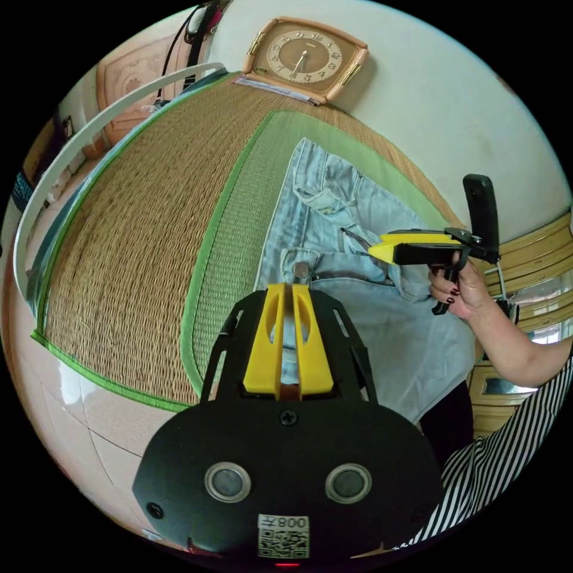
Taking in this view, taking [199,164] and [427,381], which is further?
[427,381]

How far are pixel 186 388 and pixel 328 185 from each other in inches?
16.88

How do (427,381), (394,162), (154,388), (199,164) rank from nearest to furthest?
(154,388) < (199,164) < (427,381) < (394,162)

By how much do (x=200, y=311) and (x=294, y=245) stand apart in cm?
16.6

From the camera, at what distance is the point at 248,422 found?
45 millimetres

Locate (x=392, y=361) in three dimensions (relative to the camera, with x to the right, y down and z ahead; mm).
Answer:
(204, 136, 275)

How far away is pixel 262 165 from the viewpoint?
27.9 centimetres

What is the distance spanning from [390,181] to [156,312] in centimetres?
75.0

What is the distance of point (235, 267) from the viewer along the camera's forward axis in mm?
224

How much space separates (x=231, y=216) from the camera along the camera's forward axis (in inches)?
9.34

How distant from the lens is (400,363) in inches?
11.19

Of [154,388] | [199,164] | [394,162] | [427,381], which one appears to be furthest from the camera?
[394,162]

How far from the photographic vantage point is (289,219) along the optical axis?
10.32 inches

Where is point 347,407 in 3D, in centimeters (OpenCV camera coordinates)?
(2.1, 4.1, 5.0)

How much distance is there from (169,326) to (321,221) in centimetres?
28.7

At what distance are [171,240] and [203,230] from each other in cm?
5.1

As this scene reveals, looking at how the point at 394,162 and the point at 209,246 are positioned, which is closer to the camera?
the point at 209,246

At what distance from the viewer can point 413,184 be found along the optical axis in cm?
56.0

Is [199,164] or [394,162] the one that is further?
[394,162]

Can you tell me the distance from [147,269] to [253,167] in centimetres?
26.3

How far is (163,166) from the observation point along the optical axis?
0.21 metres

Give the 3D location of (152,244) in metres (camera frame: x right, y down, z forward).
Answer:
(-0.195, -0.068, 0.186)

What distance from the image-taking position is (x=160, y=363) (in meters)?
0.16
